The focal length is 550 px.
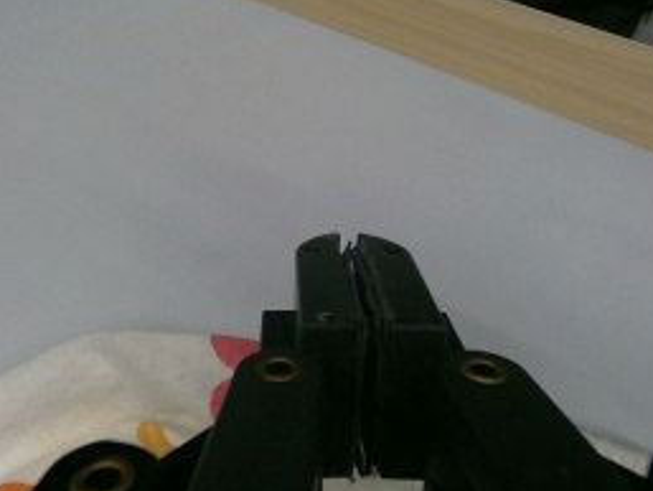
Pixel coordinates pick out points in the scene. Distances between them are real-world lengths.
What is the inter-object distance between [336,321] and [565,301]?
0.111m

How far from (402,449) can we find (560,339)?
3.82 inches

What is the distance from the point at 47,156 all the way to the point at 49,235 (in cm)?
3.6

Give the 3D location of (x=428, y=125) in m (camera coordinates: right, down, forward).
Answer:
(0.037, -0.044, 0.205)

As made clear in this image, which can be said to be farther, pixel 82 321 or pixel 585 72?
pixel 585 72

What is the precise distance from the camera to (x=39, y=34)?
0.752 ft

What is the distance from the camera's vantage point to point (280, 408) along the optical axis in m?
0.065

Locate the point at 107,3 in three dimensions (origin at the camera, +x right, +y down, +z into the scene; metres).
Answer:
(-0.099, -0.110, 0.243)

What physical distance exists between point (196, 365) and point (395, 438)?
0.078 meters

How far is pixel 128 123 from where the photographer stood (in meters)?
0.201

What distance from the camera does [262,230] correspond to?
17.6 cm

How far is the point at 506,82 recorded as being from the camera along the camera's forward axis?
0.254 metres

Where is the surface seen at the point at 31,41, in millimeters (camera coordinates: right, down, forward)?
(-126, -87, 226)

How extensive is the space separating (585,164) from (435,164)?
0.171ft

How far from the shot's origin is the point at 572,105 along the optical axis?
0.246 meters

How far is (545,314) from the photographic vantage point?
6.42 inches

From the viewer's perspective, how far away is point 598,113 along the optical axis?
0.244 m

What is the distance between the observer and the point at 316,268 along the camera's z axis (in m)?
0.094

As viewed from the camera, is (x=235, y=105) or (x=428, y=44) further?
(x=428, y=44)

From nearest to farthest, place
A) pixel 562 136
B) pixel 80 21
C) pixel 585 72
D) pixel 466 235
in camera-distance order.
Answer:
pixel 466 235
pixel 562 136
pixel 80 21
pixel 585 72

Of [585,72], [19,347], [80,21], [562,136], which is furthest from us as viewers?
[585,72]

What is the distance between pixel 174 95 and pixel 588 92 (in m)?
0.180

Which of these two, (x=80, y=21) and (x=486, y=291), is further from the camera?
(x=80, y=21)
